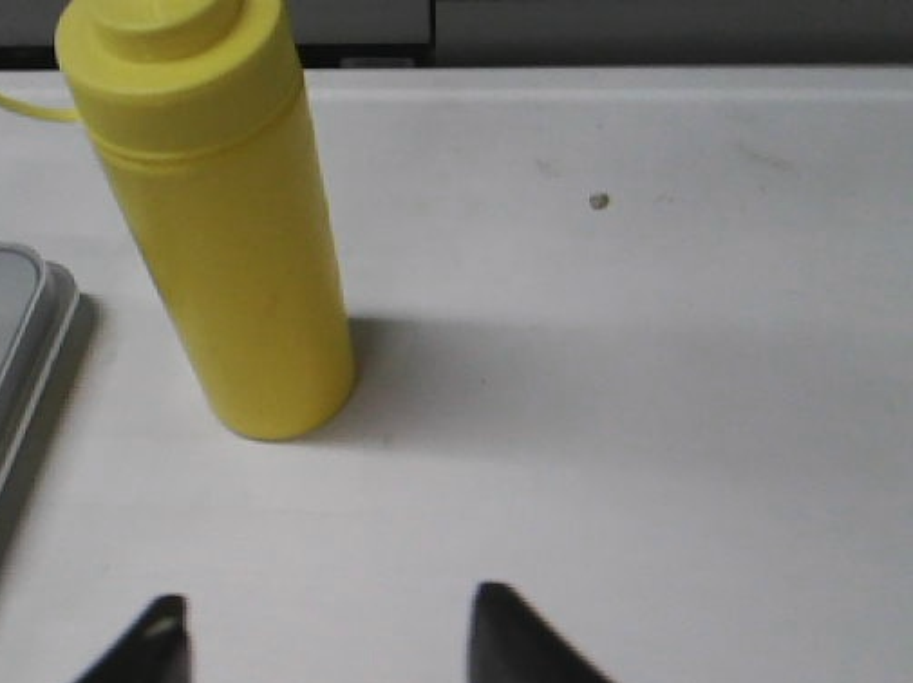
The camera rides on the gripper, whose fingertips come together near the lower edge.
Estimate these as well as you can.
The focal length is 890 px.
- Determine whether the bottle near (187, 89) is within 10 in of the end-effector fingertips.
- Yes
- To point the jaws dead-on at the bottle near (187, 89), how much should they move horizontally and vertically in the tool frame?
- Left by 1.5 in; up by 2.7 in
